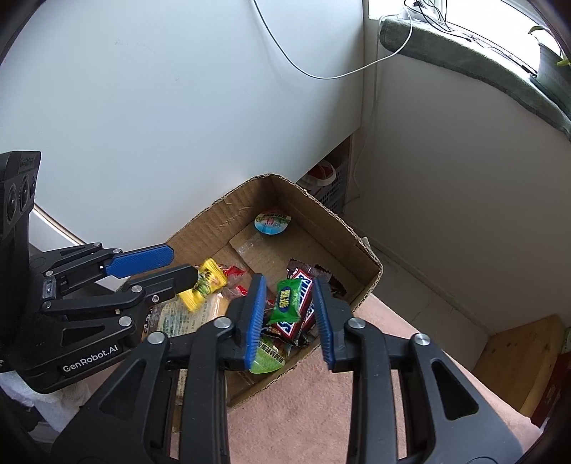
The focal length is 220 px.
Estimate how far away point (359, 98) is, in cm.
46.5
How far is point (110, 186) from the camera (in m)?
0.19
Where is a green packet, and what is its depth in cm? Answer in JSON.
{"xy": [286, 308], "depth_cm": 17.9}
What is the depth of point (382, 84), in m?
0.40
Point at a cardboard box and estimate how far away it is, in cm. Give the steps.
Position in the image: (223, 232)
Edges: (267, 283), (294, 184)
Span in pixels = √((294 − 267)² + (283 − 184)²) = 103 px
True span ≈ 11.1 cm
Depth = focal length × true span ÷ span in pixels = 220 × 11.1 ÷ 103 = 23.7 cm
